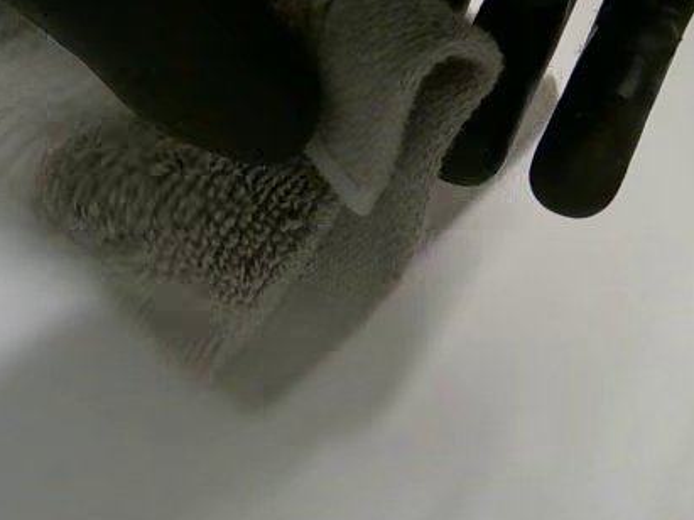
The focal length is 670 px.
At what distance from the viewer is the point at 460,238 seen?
25.7cm

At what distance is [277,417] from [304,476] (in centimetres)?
1.9

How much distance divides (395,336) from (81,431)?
10.0cm

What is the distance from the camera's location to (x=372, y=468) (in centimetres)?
20.9

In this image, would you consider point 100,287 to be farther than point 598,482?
No

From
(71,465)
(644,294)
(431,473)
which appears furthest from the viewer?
(644,294)

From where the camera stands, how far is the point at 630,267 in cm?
30.2

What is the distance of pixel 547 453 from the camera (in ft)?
0.80

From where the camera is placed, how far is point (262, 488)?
0.630ft

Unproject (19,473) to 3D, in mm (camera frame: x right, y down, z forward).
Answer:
(-79, 51, 168)

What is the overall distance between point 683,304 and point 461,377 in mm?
143

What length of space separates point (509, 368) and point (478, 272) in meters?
0.04

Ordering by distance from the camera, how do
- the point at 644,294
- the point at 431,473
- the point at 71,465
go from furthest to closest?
the point at 644,294 → the point at 431,473 → the point at 71,465

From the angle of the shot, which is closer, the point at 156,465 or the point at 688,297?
the point at 156,465

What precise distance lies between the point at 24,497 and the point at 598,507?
192mm

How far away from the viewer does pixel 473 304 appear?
24.9cm

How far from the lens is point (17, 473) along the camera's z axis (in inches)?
6.60

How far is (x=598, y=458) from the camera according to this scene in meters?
0.26

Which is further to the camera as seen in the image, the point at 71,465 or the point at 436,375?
the point at 436,375

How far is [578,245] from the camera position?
0.29 m

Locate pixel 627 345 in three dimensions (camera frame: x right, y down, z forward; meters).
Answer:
(0.119, 0.036, 0.282)

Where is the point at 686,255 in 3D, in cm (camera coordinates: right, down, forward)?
(17.0, -0.2, 32.9)

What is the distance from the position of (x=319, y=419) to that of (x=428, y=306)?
0.06 metres
